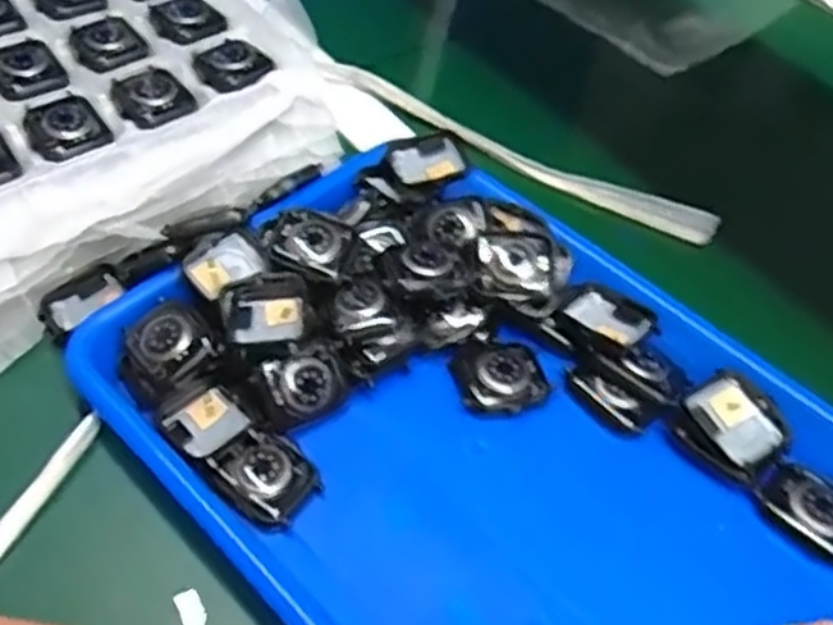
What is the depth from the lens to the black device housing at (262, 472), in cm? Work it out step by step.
Edges: (219, 450), (291, 520)
Physical size across the line of sight: about 4.4 cm
Size in the image = sqrt((291 - 219)^2 + (520 - 450)^2) = 100 px
Focal length: about 880 px
Depth = focal length * physical size / size in the image = 880 * 4.4 / 100 = 38.7 cm
